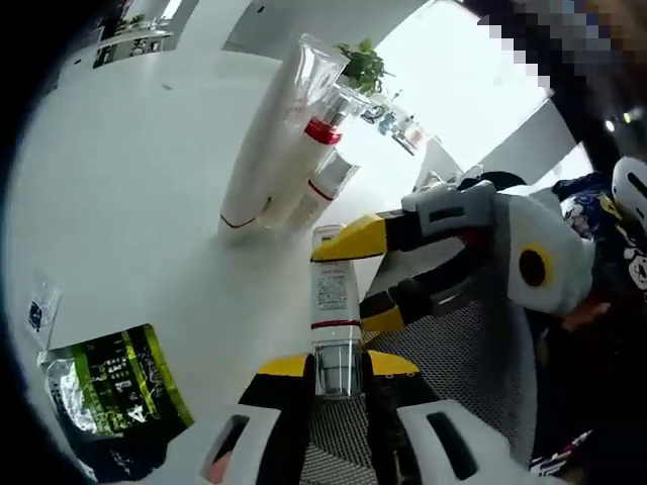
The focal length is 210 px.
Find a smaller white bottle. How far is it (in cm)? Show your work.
Position in the image: (325, 186)
Opposite edges: (306, 186), (329, 204)
Size in pixels = √((329 - 306)² + (204 - 186)²) = 29 px
Physical size ≈ 2.6 cm
Distance = focal length × physical size / size in pixels = 210 × 2.6 / 29 = 18.8 cm
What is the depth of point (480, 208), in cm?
11.5
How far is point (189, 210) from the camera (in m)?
0.183
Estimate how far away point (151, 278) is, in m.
0.131
